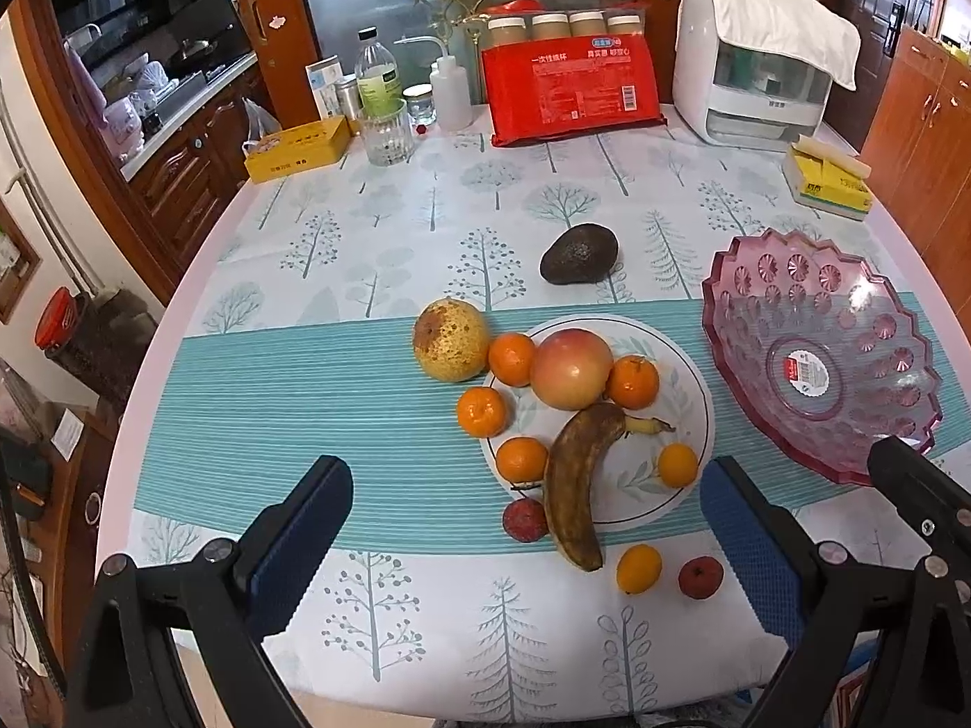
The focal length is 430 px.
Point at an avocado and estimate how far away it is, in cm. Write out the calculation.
Location: (584, 253)
Edges: (543, 256), (617, 250)
Apparent size = √((617 − 543)² + (256 − 250)²) = 74 px
Real size ≈ 7.5 cm
Distance = focal length × real size / apparent size = 430 × 7.5 / 74 = 43.6 cm
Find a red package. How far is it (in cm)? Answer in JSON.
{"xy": [557, 87], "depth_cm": 54.9}
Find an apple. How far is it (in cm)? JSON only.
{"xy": [700, 576], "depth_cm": 24.7}
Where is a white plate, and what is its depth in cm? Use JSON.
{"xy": [630, 495], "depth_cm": 31.1}
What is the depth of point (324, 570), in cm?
28.0
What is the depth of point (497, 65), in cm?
51.6
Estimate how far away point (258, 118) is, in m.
1.418
